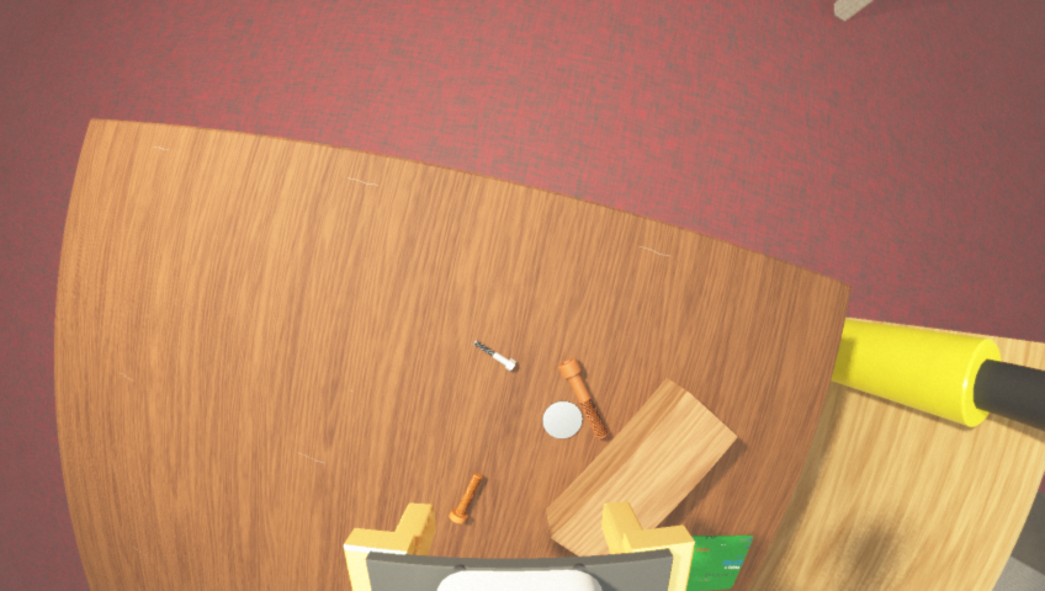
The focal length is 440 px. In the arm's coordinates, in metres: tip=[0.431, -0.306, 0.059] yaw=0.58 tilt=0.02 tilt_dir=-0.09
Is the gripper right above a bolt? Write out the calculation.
Bolt: pixel (582, 395)
Going straight down, the gripper lands at: (515, 429)
Gap right in the image ≈ 0.040 m
Gap up in the image ≈ 0.023 m
Image right, in the arm's axes = (cos(yaw), sin(yaw)) = (cos(0.58), sin(0.58)) = (0.836, 0.548)
Image up, in the arm's axes = (-sin(yaw), cos(yaw)) = (-0.548, 0.836)
Move = gap right × image right + gap up × image up = 0.040 × (0.836, 0.548) + 0.023 × (-0.548, 0.836) = (0.021, 0.041) m
New position = tip + move = (0.431, -0.306) + (0.021, 0.041) = (0.452, -0.265) m
Distance to move = √(0.021² + 0.041²) = 0.046 m
Lined up (within 0.02 m)? 0.046 ≥ 0.02, so no
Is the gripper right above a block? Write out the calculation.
Block: pixel (641, 469)
Going straight down, the gripper lands at: (515, 429)
Gap right in the image ≈ 0.072 m
Gap up in the image ≈ -0.016 m
Image right, in the arm's axes = (cos(yaw), sin(yaw)) = (cos(0.58), sin(0.58)) = (0.836, 0.548)
Image up, in the arm's axes = (-sin(yaw), cos(yaw)) = (-0.548, 0.836)
Move = gap right × image right + gap up × image up = 0.072 × (0.836, 0.548) + (-0.016) × (-0.548, 0.836) = (0.069, 0.026) m
New position = tip + move = (0.431, -0.306) + (0.069, 0.026) = (0.500, -0.280) m
Distance to move = √(0.069² + 0.026²) = 0.074 m
Lined up (within 0.02 m)? 0.074 ≥ 0.02, so no
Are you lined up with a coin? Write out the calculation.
Coin: pixel (562, 419)
Going straight down, the gripper lands at: (515, 429)
Gap right in the image ≈ 0.029 m
Gap up in the image ≈ 0.006 m
Image right, in the arm's axes = (cos(yaw), sin(yaw)) = (cos(0.58), sin(0.58)) = (0.836, 0.548)
Image up, in the arm's axes = (-sin(yaw), cos(yaw)) = (-0.548, 0.836)
Move = gap right × image right + gap up × image up = 0.029 × (0.836, 0.548) + 0.006 × (-0.548, 0.836) = (0.021, 0.021) m
New position = tip + move = (0.431, -0.306) + (0.021, 0.021) = (0.452, -0.285) m
Distance to move = √(0.021² + 0.021²) = 0.030 m
Lined up (within 0.02 m)? 0.030 ≥ 0.02, so no
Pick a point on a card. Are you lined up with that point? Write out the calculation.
Card: pixel (716, 562)
Going straight down, the gripper lands at: (515, 429)
Gap right in the image ≈ 0.154 m
Gap up in the image ≈ -0.125 m
Image right, in the arm's axes = (cos(yaw), sin(yaw)) = (cos(0.58), sin(0.58)) = (0.836, 0.548)
Image up, in the arm's axes = (-sin(yaw), cos(yaw)) = (-0.548, 0.836)
Move = gap right × image right + gap up × image up = 0.154 × (0.836, 0.548) + (-0.125) × (-0.548, 0.836) = (0.197, -0.020) m
New position = tip + move = (0.431, -0.306) + (0.197, -0.020) = (0.628, -0.326) m
Distance to move = √(0.197² + (-0.020)²) = 0.198 m
Lined up (within 0.02 m)? 0.198 ≥ 0.02, so no
